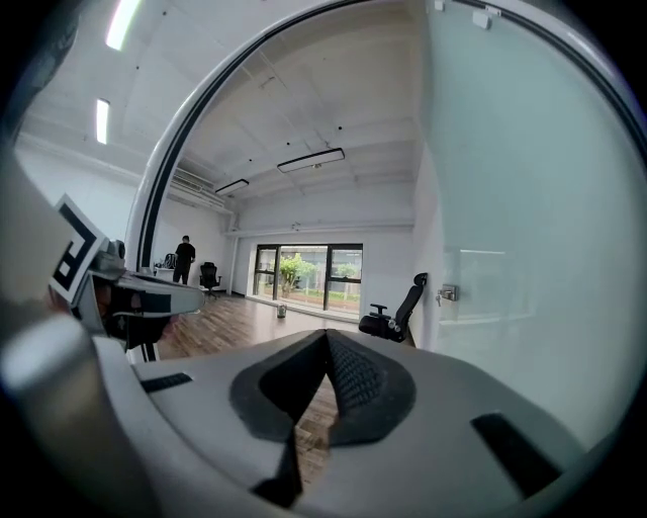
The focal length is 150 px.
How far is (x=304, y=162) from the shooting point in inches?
94.13

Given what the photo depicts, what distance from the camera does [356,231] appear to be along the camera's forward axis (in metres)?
3.585

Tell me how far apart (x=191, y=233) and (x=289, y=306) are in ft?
13.466

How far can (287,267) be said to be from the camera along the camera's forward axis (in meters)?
4.729

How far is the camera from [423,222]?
1.919 m

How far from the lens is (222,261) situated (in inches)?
205.13

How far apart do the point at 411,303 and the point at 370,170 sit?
2891 millimetres

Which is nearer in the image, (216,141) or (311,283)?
(216,141)

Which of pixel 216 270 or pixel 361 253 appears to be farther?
pixel 216 270

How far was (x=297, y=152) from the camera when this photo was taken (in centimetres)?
279.8

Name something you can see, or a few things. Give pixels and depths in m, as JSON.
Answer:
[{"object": "person", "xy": [186, 257], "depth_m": 3.386}, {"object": "handle", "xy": [445, 294], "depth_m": 0.662}]

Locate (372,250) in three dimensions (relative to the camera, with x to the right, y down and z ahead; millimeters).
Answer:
(1122, -109, 3348)

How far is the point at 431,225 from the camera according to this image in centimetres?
150.4

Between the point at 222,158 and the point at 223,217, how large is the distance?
2.724 meters

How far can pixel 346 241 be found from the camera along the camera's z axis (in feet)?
12.138

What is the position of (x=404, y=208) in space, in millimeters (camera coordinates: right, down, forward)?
(1745, -985, 2945)

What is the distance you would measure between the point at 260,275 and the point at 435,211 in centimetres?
524.4

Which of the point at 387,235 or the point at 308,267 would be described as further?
the point at 308,267
